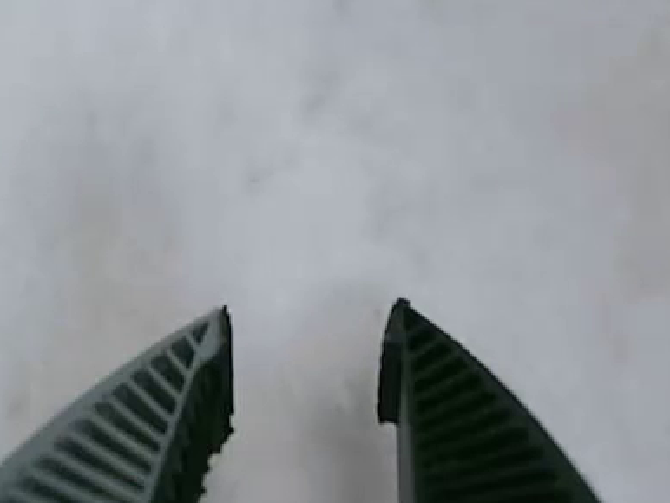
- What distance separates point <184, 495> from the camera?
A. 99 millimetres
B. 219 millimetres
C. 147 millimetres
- A
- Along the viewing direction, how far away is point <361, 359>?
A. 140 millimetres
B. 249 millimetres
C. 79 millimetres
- A
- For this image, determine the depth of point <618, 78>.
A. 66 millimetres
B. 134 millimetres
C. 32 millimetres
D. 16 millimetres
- B
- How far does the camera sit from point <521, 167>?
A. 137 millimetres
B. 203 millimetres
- A
